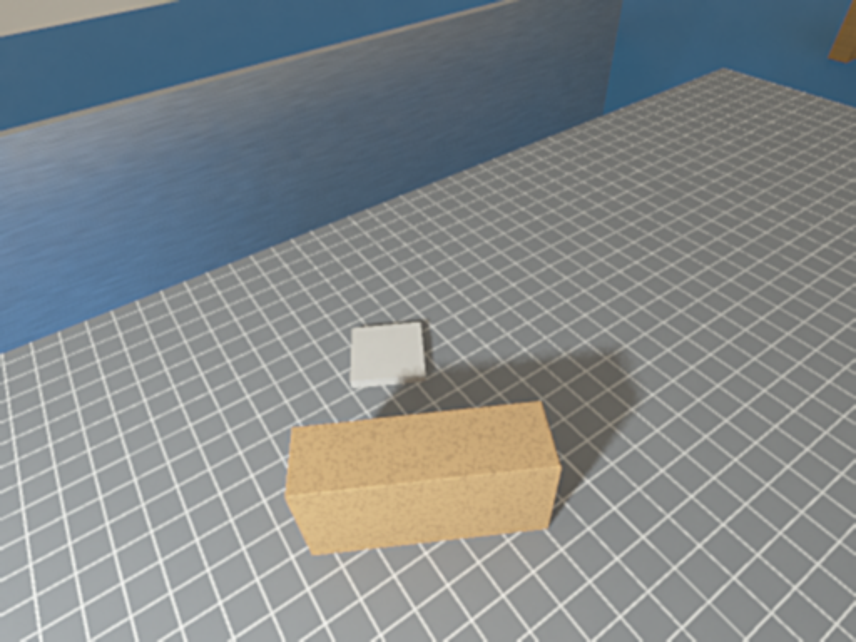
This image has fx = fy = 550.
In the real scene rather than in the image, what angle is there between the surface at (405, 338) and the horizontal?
0°
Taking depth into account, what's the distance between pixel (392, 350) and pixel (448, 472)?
20 cm
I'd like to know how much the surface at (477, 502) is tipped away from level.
90°
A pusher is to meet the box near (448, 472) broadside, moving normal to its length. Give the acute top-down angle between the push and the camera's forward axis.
5°
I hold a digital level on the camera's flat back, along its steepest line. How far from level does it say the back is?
46°
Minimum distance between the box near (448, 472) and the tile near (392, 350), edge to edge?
10 cm
